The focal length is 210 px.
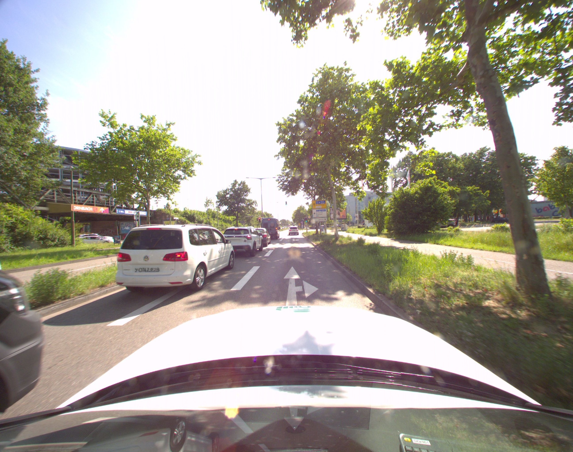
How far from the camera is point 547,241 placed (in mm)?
9226

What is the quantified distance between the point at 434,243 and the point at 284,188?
20516 mm

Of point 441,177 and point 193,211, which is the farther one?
point 193,211

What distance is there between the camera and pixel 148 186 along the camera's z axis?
21.2 m

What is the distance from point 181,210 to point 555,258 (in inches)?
2593

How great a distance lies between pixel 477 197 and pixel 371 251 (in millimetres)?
51322

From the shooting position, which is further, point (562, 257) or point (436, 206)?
point (436, 206)

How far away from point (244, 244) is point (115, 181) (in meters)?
16.3

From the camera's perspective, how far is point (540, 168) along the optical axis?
53.1 ft

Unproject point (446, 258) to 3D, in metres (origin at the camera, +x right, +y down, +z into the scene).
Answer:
(4.97, 1.06, 6.81)

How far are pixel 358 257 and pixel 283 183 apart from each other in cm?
2514

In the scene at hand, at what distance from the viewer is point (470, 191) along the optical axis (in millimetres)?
44695

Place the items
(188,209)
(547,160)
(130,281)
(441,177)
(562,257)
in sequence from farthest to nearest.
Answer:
(188,209), (441,177), (547,160), (562,257), (130,281)

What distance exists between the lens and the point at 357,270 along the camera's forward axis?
594 centimetres

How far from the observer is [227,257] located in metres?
7.44

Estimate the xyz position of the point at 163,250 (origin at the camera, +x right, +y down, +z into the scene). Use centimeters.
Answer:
(-275, 56, 466)

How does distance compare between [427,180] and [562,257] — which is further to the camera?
[427,180]

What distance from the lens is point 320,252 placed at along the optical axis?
12.6 m

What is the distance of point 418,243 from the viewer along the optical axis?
51.7 feet

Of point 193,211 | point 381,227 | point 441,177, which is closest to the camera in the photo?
point 381,227

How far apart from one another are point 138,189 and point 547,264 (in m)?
28.5

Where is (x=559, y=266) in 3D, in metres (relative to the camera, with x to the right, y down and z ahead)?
(8.48, 1.29, 6.75)

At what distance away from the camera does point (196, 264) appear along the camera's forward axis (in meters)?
5.11
